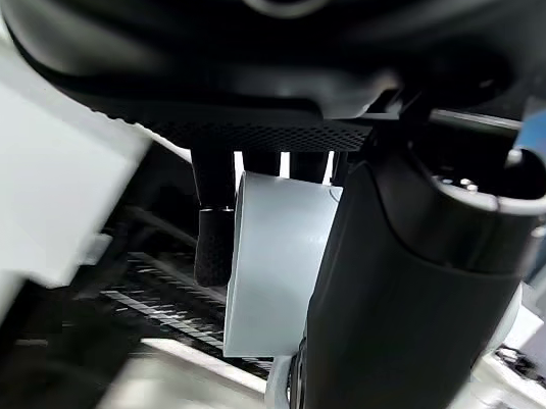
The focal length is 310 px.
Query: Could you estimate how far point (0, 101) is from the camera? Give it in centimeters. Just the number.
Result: 47.1
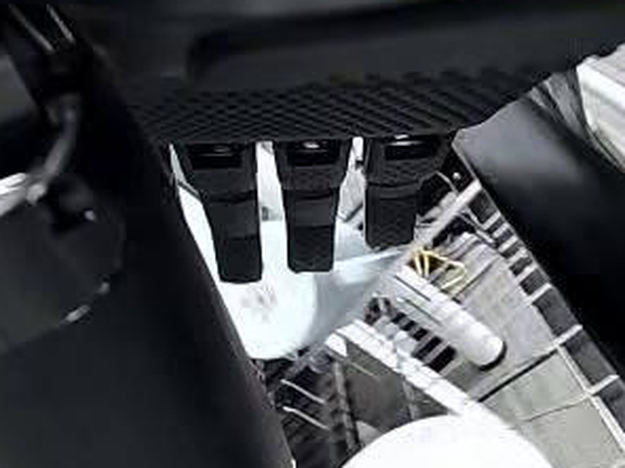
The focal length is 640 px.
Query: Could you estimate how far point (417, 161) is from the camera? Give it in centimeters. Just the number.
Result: 13.1
